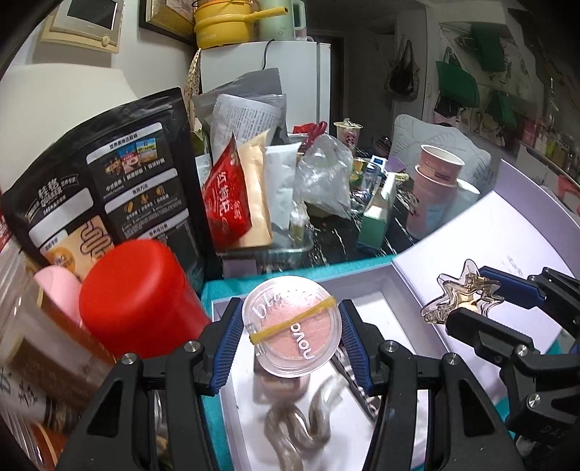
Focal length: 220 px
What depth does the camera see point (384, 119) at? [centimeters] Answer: approximately 214 cm
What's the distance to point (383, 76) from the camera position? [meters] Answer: approximately 1.87 m
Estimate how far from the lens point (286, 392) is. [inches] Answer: approximately 7 in
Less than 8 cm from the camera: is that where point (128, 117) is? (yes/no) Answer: no
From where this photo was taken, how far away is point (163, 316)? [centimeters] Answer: approximately 13 cm
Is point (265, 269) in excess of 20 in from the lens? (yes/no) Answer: no
